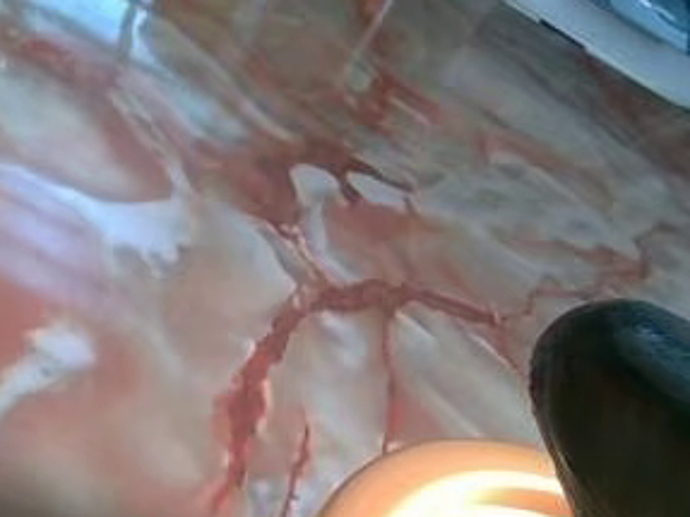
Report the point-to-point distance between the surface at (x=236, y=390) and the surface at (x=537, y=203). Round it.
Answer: about 11 inches
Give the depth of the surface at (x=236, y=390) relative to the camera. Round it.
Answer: about 10 inches
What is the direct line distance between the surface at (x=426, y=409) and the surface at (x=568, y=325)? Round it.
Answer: about 8 inches
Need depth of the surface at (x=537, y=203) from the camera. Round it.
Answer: about 20 inches
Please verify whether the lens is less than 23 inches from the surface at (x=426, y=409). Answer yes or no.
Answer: yes
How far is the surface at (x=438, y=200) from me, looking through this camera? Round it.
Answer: about 17 inches
